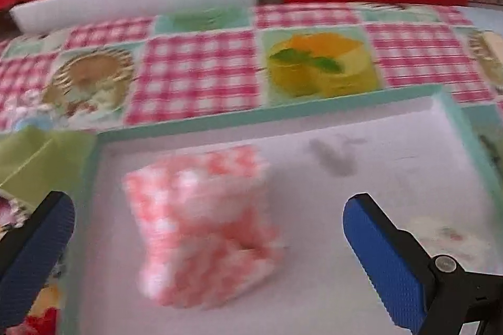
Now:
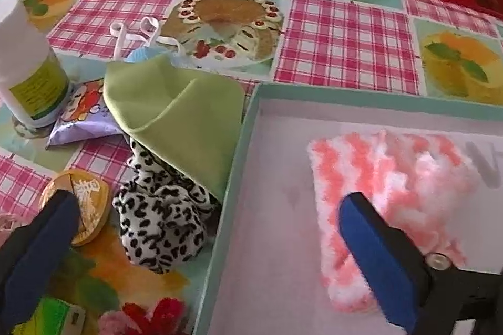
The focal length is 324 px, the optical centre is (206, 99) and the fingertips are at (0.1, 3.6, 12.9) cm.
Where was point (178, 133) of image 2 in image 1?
[33, 185]
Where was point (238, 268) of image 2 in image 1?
[98, 279]
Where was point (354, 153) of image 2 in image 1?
[157, 177]
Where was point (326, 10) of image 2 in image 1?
[174, 47]
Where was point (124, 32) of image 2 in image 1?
[16, 106]
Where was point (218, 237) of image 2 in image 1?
[69, 261]
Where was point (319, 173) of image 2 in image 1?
[131, 198]
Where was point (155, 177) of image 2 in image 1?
[32, 219]
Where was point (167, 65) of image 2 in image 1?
[35, 131]
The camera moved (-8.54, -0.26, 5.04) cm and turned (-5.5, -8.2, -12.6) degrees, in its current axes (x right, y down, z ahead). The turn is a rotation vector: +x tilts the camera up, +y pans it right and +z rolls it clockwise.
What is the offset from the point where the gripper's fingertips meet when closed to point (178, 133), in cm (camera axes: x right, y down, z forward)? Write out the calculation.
Match in image 1: (33, 185)
Lens distortion: too large to triangulate
Depth ≈ 16.3 cm
Right of the camera = (x - centre x) × depth / focal length = (178 - 206) × 16.3 / 324 = -1.4 cm
Down from the camera = (y - centre y) × depth / focal length = (133 - 99) × 16.3 / 324 = 1.7 cm
Offset = (right, down, depth) - fingertips = (-1.4, 1.7, 16.3) - (0.1, 3.6, 12.9) = (-1.5, -1.9, 3.4) cm
Between the fingers? no
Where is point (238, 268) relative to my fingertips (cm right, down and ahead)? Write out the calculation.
Match in image 1: (98, 279)
Lens distortion: too large to triangulate
Depth ≈ 15.9 cm
Right of the camera ≈ 1.8 cm
Down from the camera ≈ 9.2 cm
Offset = (right, down, depth) - fingertips = (1.8, 9.2, 15.9) - (0.1, 3.6, 12.9) = (1.7, 5.6, 3.0) cm
Between the fingers? no
